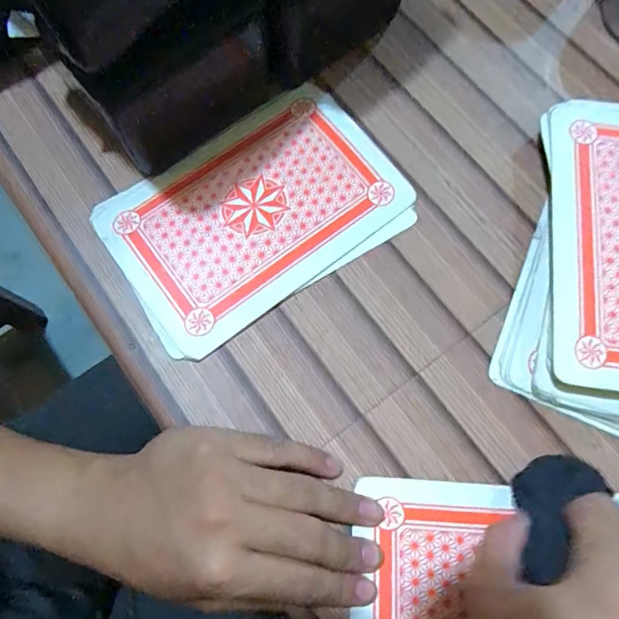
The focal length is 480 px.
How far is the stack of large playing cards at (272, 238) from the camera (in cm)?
31.7
